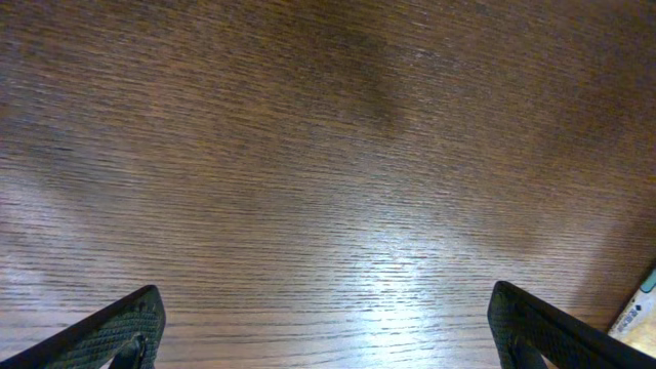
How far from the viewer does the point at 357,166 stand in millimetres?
120

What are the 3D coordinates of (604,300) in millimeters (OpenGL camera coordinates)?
(145, -61, -174)

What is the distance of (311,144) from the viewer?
114 mm

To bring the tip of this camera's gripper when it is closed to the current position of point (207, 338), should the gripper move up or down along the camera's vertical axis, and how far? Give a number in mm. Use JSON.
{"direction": "down", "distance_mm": 32}

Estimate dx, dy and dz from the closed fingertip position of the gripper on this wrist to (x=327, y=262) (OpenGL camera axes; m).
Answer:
(0.000, 0.002, -0.040)

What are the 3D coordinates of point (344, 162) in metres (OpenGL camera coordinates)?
(0.005, 0.008, -0.118)

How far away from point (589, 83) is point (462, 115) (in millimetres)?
50

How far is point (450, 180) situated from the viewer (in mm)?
128

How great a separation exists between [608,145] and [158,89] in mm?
168

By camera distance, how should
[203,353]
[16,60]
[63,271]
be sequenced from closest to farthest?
1. [16,60]
2. [63,271]
3. [203,353]

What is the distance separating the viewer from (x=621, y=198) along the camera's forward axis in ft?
0.48

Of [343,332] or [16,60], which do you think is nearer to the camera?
[16,60]

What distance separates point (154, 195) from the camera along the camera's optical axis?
0.368ft

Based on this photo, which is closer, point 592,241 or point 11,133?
point 11,133

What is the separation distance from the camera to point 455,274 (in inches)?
5.86

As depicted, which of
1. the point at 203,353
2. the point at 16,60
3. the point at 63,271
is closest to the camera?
the point at 16,60

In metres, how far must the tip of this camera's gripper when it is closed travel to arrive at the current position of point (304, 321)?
0.06

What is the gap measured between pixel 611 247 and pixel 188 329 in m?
0.20

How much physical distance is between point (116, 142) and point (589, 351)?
13.0 centimetres

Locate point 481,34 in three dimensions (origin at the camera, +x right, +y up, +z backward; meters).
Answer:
(0.050, 0.049, -0.108)

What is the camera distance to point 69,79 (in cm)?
9.5

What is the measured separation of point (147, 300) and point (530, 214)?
0.15 m

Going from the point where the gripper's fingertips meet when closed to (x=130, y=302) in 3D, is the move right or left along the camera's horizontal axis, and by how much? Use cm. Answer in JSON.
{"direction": "left", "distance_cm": 4.7}

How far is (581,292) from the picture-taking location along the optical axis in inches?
6.63

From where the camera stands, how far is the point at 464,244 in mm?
142

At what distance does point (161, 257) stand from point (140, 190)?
0.091 feet

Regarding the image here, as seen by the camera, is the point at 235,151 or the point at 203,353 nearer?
the point at 235,151
